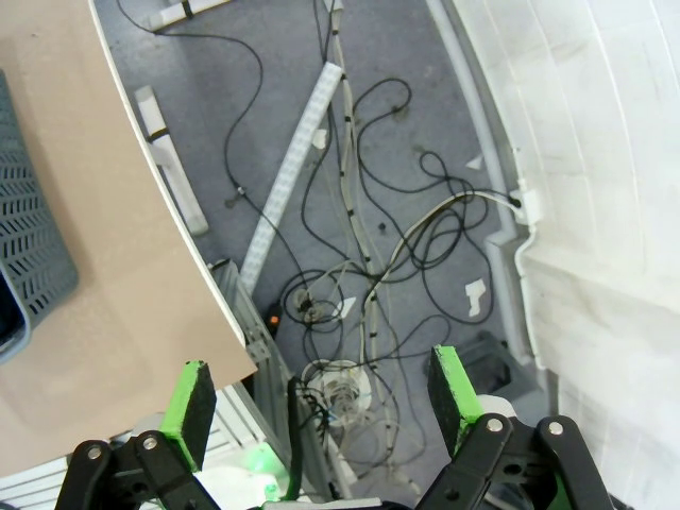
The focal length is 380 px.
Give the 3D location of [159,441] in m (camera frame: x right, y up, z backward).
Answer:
(-0.049, -0.048, -0.091)

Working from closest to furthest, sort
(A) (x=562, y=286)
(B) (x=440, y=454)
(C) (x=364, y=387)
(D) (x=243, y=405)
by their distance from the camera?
(D) (x=243, y=405) → (A) (x=562, y=286) → (C) (x=364, y=387) → (B) (x=440, y=454)

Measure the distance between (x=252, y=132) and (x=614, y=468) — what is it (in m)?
1.854

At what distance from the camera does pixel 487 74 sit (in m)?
1.175

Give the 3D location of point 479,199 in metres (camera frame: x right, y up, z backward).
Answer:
(0.519, 0.249, -1.358)

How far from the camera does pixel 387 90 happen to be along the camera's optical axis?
1.212 meters

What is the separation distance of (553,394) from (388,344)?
0.810m

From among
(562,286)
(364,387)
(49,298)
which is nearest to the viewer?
(49,298)

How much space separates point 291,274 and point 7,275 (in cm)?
107.8

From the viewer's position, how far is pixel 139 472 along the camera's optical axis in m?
0.083

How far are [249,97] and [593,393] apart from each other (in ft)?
5.212

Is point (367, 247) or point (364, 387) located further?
point (364, 387)

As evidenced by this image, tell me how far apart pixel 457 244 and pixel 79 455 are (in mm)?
1403

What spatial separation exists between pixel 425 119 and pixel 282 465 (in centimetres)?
115.2

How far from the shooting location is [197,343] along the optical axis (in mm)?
382

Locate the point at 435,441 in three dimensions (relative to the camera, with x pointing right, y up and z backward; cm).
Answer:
(42.9, -78.8, -158.5)

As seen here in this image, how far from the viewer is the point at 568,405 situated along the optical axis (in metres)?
1.357

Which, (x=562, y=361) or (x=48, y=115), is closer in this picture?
(x=48, y=115)

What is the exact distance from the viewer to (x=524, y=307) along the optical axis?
4.732ft

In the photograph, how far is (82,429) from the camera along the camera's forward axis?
1.227 feet

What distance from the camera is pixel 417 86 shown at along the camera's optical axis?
48.34 inches

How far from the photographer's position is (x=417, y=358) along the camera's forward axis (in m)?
1.457

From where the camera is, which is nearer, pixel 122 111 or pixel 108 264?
pixel 122 111
